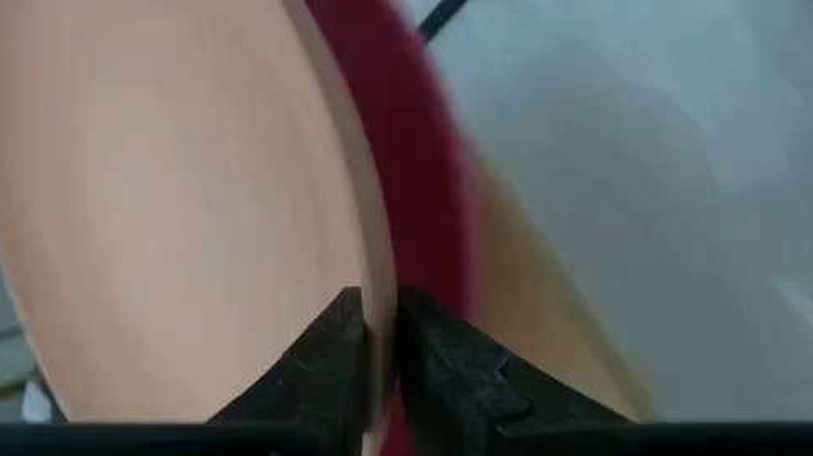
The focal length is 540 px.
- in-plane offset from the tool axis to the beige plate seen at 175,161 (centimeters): left: 6.3 and up: 1.5
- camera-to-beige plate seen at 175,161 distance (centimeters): 17.3
